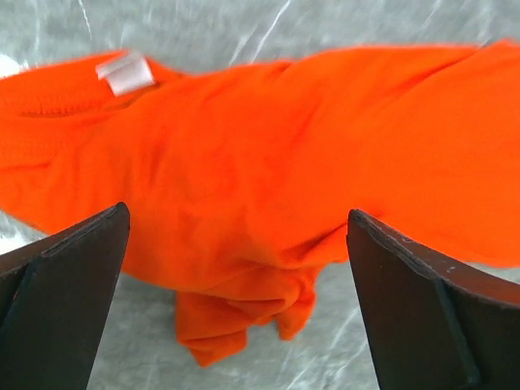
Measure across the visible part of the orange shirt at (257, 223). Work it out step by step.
Physical size ≈ 18.5 cm
Endpoints: (254, 64), (260, 323)
Size in the image = √((260 - 254)² + (323 - 64)²) = 259 px
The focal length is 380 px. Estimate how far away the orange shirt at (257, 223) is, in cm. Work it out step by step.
Distance = focal length · physical size / size in the image = 380 · 18.5 / 259 = 27.1 cm
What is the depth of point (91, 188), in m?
0.225
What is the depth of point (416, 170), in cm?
33.1
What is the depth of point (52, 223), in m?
0.221
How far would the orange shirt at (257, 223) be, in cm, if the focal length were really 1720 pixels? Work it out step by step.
Distance = focal length · physical size / size in the image = 1720 · 18.5 / 259 = 122.9 cm
